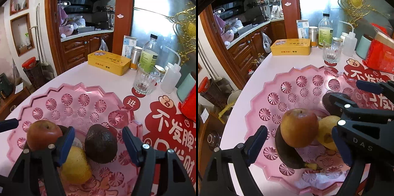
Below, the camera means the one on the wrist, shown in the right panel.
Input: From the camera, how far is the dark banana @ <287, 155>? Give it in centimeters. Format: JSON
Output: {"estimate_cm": 13.5}
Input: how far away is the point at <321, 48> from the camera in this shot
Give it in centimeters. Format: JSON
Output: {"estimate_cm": 41.3}
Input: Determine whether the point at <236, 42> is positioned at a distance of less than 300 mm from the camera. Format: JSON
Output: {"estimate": false}
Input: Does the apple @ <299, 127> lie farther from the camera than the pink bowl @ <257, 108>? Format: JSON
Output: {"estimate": false}
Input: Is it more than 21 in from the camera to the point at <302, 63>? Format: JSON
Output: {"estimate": false}
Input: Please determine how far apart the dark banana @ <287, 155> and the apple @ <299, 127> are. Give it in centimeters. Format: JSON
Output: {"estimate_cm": 5.8}
